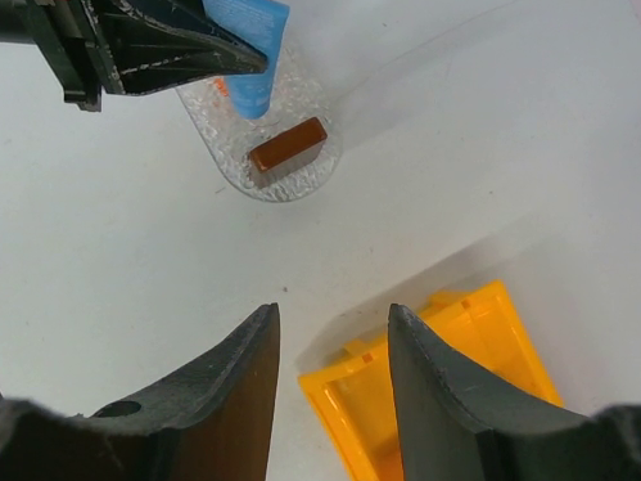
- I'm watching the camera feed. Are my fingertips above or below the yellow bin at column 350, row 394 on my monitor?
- In the photo, the fingertips are above the yellow bin at column 350, row 394.
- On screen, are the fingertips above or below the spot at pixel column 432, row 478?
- The fingertips appear above the spot at pixel column 432, row 478 in the image.
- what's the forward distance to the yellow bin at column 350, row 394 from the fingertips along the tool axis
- It's 10.6 centimetres.
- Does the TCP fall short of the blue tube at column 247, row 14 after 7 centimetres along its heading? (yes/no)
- yes
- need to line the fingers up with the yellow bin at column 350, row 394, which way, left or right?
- From what I can see, right.
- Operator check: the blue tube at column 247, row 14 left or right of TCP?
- The blue tube at column 247, row 14? left.
